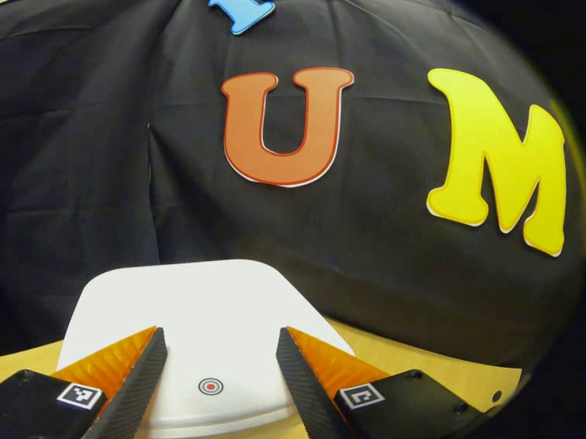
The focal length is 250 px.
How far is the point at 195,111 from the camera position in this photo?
0.555 m

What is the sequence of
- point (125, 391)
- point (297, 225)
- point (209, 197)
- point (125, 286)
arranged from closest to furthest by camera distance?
point (125, 391) < point (125, 286) < point (297, 225) < point (209, 197)

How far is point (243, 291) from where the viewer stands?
211mm

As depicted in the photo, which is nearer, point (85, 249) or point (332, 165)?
point (332, 165)

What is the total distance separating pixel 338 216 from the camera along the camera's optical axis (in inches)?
18.21

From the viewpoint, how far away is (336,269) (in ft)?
1.583

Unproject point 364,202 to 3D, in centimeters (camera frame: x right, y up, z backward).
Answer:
(13.0, 3.6, -43.4)

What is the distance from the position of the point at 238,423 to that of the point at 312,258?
0.420 m

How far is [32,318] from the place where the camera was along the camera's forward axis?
45.0cm

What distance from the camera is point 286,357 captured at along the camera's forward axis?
126 mm

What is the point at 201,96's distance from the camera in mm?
539

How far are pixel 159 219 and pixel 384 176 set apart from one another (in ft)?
2.093

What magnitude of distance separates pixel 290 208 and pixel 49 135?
0.706 m

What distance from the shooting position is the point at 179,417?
0.081m

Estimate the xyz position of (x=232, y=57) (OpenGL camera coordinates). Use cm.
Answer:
(-11.2, 46.5, -48.5)

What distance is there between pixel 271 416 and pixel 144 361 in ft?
0.274

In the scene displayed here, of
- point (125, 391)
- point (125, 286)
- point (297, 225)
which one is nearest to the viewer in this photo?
point (125, 391)

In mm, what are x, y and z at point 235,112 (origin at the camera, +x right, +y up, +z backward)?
(-117, 283, -513)

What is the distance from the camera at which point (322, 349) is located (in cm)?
12.0

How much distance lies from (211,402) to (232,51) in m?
0.722

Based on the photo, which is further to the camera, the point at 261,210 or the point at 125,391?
the point at 261,210

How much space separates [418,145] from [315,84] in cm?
22.9

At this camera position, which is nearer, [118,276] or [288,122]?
[118,276]
